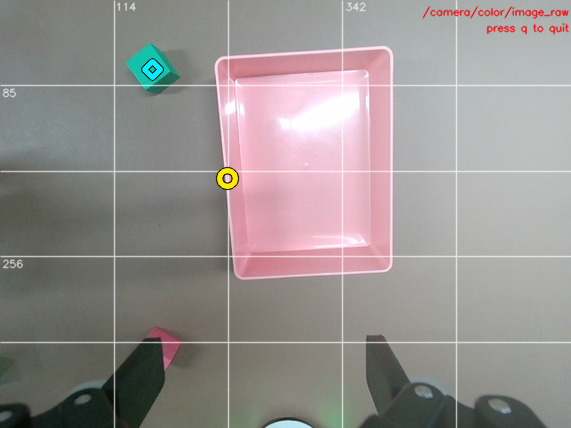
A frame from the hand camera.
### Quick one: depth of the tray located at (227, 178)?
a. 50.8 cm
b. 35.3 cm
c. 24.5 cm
a. 50.8 cm

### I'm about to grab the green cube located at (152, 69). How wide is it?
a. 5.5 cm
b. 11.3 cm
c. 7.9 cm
a. 5.5 cm

